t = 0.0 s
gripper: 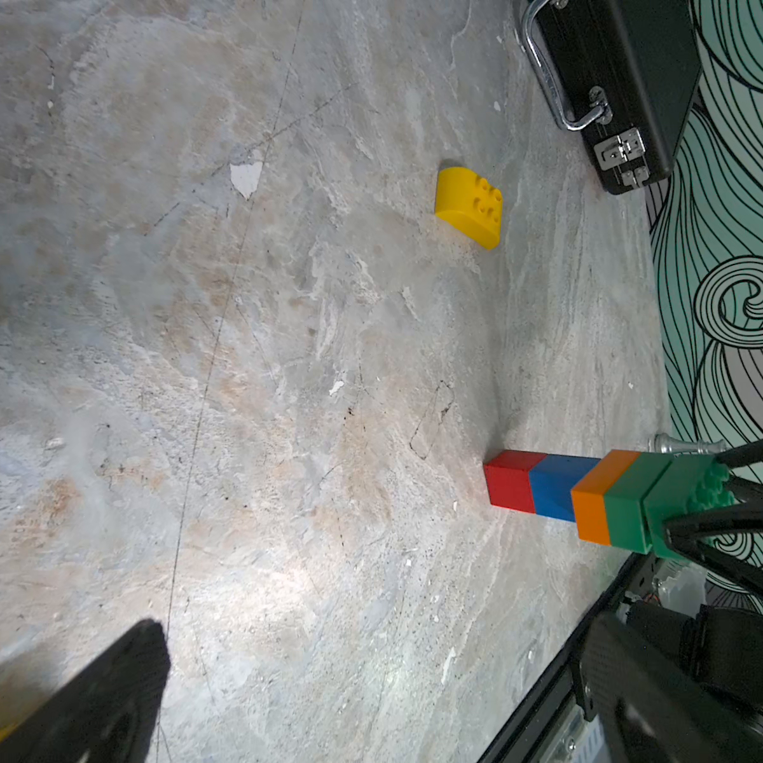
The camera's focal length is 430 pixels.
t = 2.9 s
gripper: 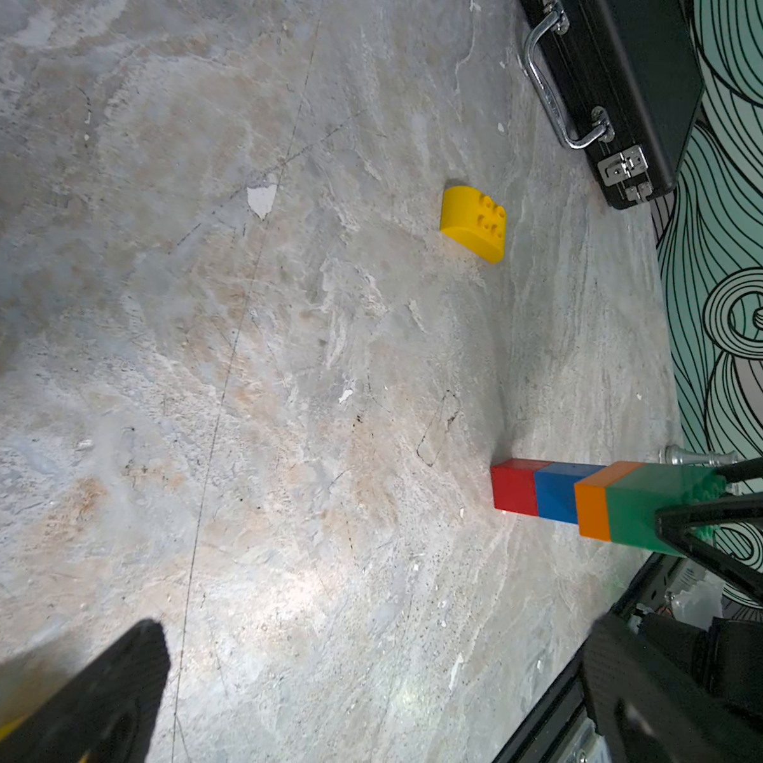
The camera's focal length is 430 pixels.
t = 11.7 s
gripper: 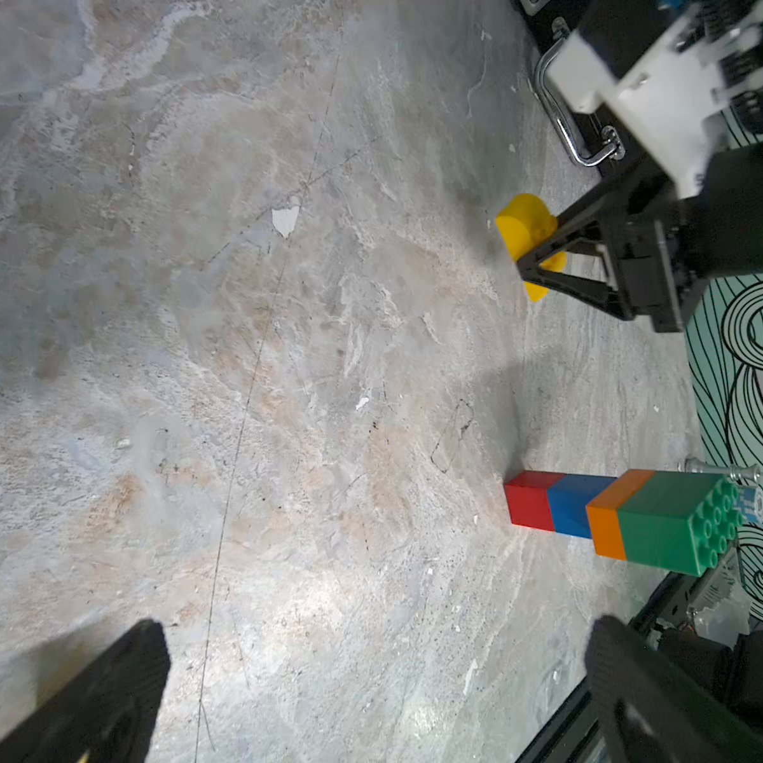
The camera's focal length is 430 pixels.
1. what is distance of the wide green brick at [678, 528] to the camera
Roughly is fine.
24 centimetres
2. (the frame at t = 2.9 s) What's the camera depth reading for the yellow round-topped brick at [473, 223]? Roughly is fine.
32 centimetres
